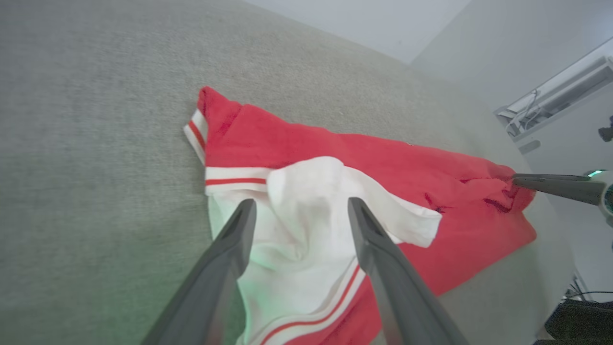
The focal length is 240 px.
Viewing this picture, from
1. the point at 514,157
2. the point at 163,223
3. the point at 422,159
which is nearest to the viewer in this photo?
the point at 163,223

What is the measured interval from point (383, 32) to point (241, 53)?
1.751ft

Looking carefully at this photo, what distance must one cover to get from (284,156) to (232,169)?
3.5cm

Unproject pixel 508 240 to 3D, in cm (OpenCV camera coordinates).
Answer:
(25.2, 9.3, 27.6)

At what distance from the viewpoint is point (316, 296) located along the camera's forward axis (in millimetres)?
130

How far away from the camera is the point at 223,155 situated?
0.14 m

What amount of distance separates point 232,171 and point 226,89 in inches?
3.04

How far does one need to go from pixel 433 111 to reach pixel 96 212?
36.6 centimetres

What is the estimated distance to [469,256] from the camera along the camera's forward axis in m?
0.22

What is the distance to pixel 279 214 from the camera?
0.444 feet

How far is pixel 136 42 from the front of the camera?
0.549 ft

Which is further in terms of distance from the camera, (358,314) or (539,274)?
(539,274)

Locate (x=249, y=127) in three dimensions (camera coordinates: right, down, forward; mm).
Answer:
(-35, -24, 151)

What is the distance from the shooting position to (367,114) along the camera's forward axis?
24.7 centimetres

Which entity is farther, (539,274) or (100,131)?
(539,274)

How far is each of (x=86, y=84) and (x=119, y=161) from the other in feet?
0.19

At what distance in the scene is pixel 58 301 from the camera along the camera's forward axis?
3.73 inches

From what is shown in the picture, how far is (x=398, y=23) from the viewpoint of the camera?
1.934 feet

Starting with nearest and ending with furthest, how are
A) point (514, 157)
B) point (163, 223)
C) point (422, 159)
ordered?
point (163, 223) → point (422, 159) → point (514, 157)

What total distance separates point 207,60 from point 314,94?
0.318 ft

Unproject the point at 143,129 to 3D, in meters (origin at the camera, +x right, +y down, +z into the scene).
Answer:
(-0.098, -0.022, 0.141)

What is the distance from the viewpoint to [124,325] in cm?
10.2

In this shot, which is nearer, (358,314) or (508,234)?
(358,314)
